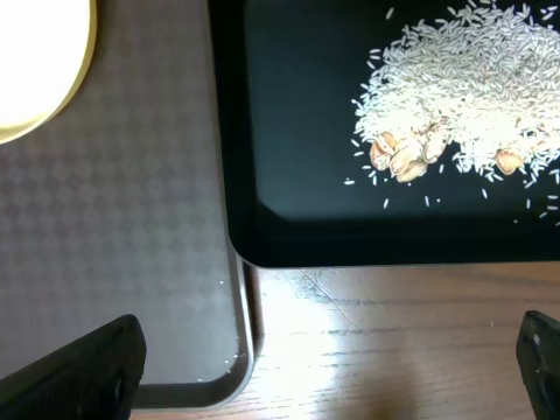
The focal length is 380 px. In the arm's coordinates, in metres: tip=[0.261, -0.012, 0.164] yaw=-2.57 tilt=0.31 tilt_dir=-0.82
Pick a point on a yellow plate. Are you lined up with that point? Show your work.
Yellow plate: at (25, 40)
Spot straight below the gripper: (338, 226)
Offset right in the picture: about -0.218 m
Offset up in the picture: about 0.127 m
Picture right, in the arm's axes = (cos(yaw), sin(yaw)) = (cos(-2.57), sin(-2.57)) = (-0.841, -0.541)
Picture up, in the arm's axes = (-sin(yaw), cos(yaw)) = (0.541, -0.841)
Move = offset right * picture right + offset up * picture up = -0.218 * (-0.841, -0.541) + 0.127 * (0.541, -0.841) = (0.252, 0.011) m
Target = tip + move = (0.261, -0.012) + (0.252, 0.011) = (0.513, -0.001) m
Length of the move = sqrt(0.252^2 + 0.011^2) = 0.252 m
Lined up (within 0.02 m)? 0.252 >= 0.02, so no
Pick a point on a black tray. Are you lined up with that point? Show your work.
Black tray: at (292, 44)
Spot straight below the gripper: (338, 226)
Offset right in the picture: about -0.032 m
Offset up in the picture: about 0.122 m
Picture right, in the arm's axes = (cos(yaw), sin(yaw)) = (cos(-2.57), sin(-2.57)) = (-0.841, -0.541)
Picture up, in the arm's axes = (-sin(yaw), cos(yaw)) = (0.541, -0.841)
Move = offset right * picture right + offset up * picture up = -0.032 * (-0.841, -0.541) + 0.122 * (0.541, -0.841) = (0.093, -0.085) m
Target = tip + move = (0.261, -0.012) + (0.093, -0.085) = (0.354, -0.097) m
Length of the move = sqrt(0.093^2 + (-0.085)^2) = 0.126 m
Lined up (within 0.02 m)? 0.126 >= 0.02, so no
